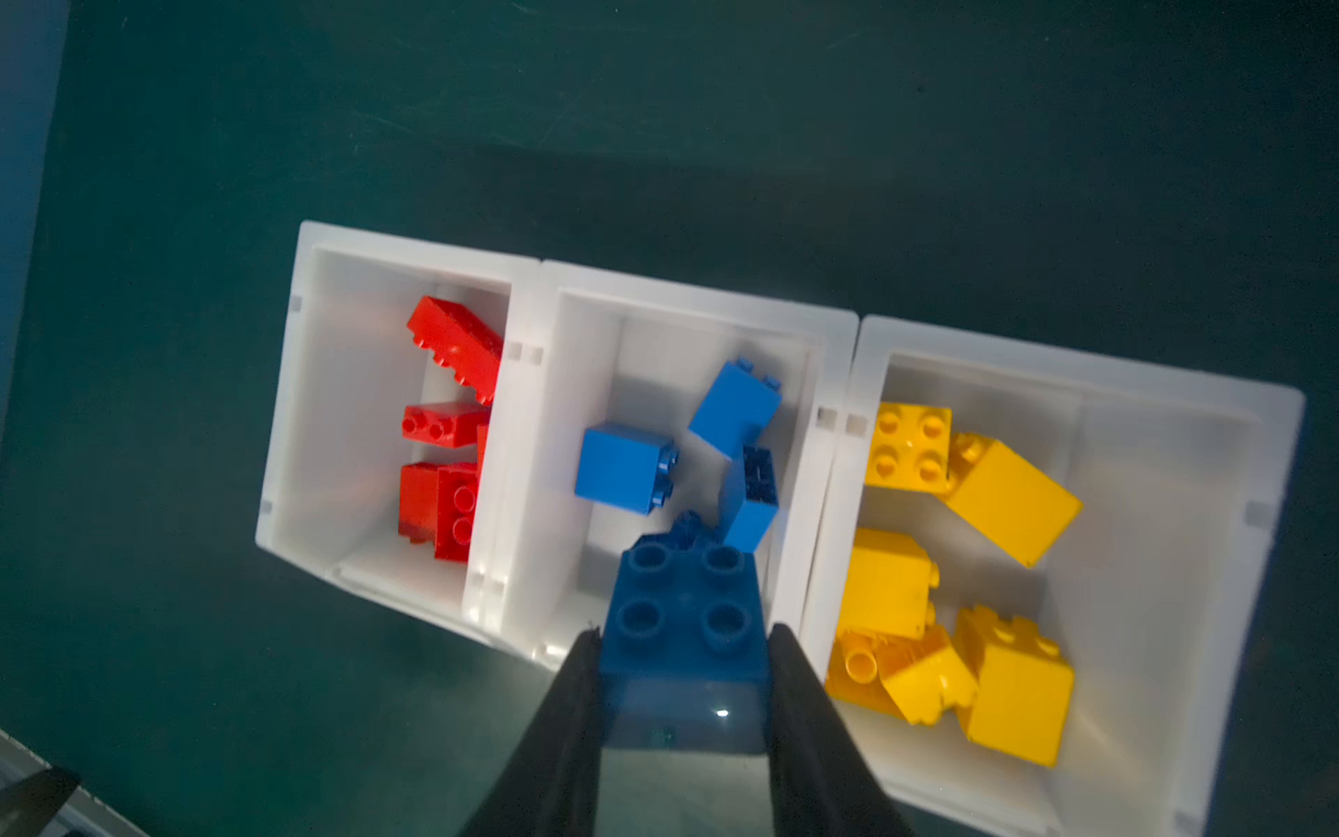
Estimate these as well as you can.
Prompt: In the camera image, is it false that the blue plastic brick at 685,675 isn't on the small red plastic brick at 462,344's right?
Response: Yes

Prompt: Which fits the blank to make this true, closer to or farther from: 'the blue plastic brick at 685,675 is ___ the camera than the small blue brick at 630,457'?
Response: Closer to

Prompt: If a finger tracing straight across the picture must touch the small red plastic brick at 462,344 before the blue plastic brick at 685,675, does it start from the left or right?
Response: Left

